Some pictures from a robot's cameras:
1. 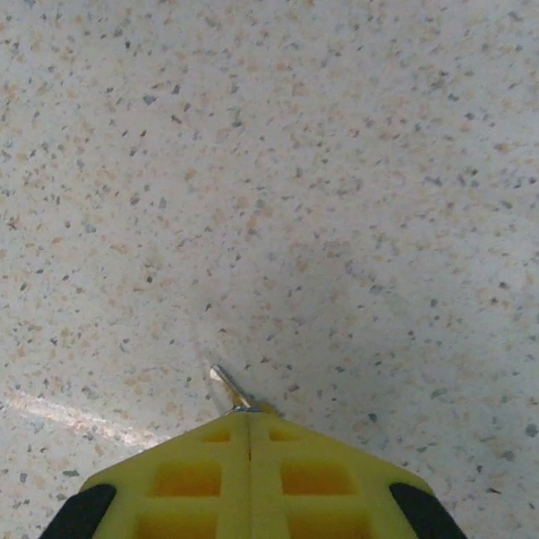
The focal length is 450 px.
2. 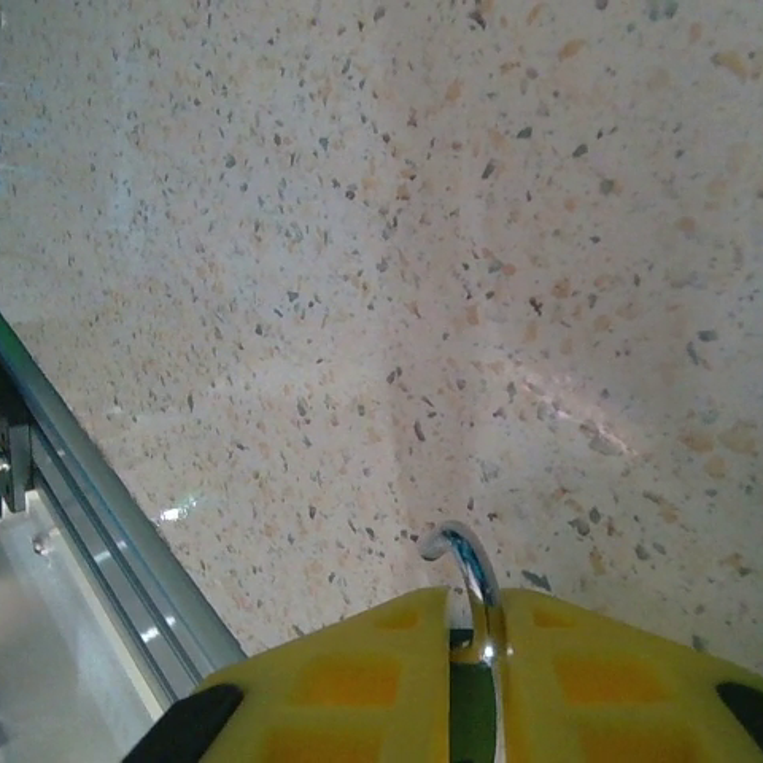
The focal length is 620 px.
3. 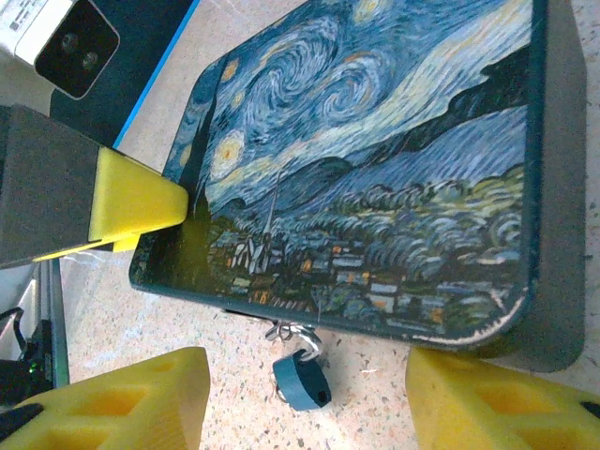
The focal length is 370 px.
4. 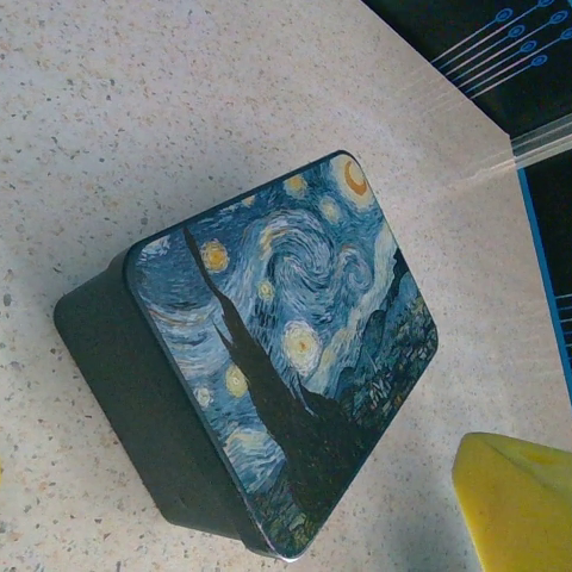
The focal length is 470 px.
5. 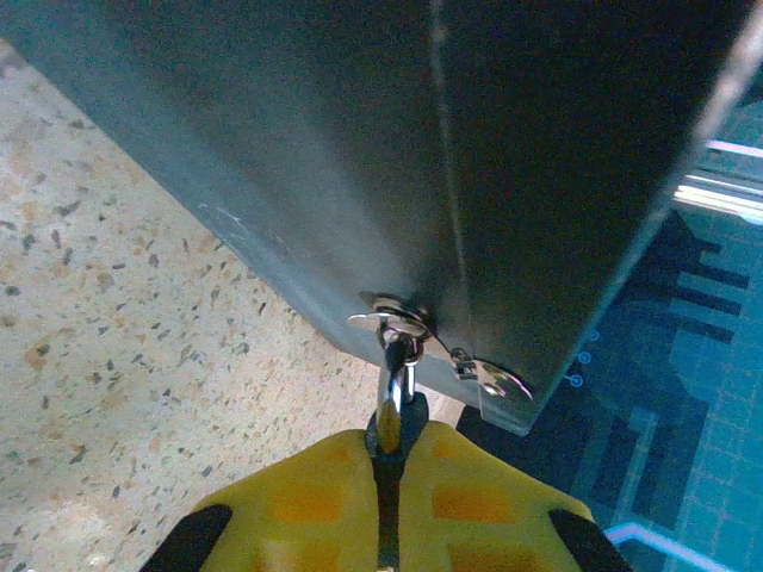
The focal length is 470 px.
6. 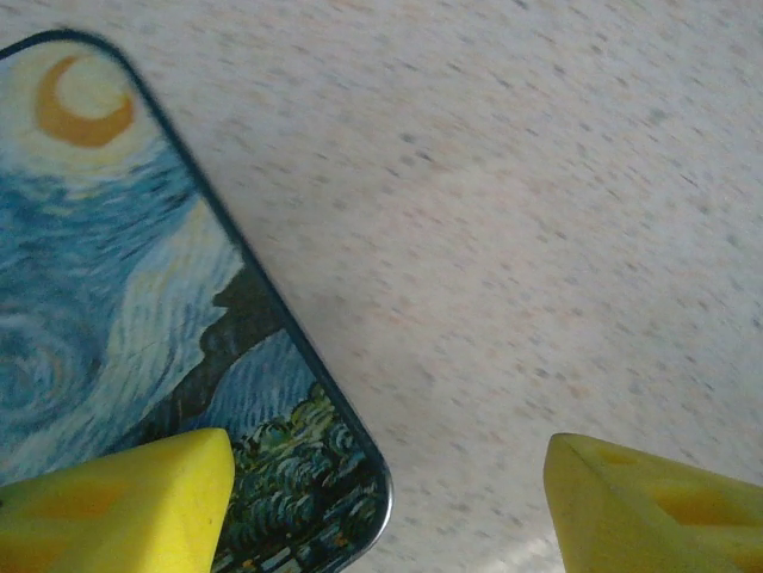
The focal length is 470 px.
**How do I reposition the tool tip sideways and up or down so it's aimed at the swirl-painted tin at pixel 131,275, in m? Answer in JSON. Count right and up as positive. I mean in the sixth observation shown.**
{"right_m": -0.091, "up_m": 0.002}

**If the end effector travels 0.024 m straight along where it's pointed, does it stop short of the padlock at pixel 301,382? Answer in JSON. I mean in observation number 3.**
{"value": true}

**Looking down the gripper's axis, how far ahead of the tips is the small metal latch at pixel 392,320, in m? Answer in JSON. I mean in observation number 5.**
{"value_m": 0.012}

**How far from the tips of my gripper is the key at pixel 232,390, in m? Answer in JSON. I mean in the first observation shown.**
{"value_m": 0.051}

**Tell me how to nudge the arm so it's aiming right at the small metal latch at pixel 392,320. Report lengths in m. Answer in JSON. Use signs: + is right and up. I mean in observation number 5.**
{"right_m": 0.001, "up_m": 0.025}

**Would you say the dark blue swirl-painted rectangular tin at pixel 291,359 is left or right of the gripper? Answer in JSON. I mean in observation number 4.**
{"value": "right"}

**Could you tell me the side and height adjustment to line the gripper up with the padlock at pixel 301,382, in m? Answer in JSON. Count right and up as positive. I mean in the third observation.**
{"right_m": -0.002, "up_m": -0.052}

